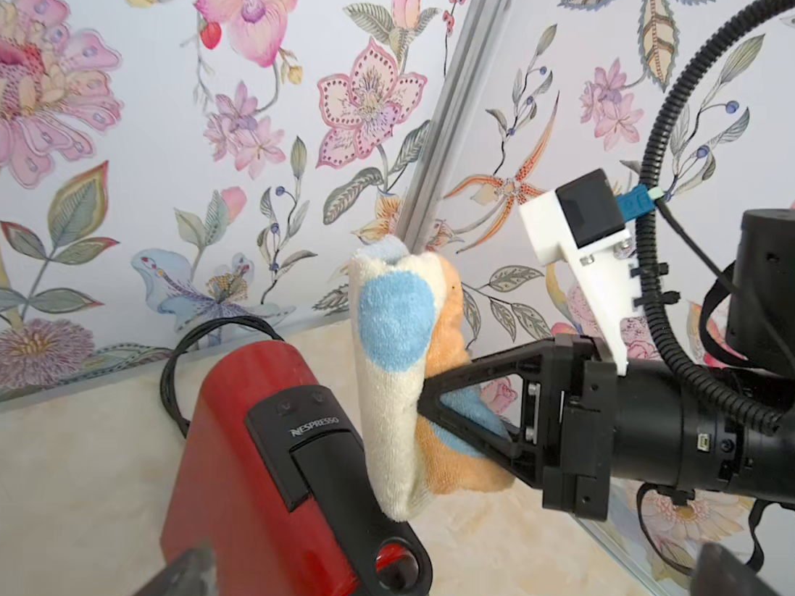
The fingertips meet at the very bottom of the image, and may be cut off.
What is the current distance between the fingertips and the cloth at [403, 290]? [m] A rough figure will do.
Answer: Around 0.14 m to the cloth at [403, 290].
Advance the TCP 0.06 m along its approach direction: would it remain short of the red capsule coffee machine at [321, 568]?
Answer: Yes
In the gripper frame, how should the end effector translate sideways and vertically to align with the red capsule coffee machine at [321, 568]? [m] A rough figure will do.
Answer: You'd move 0.07 m left and 0.15 m down.
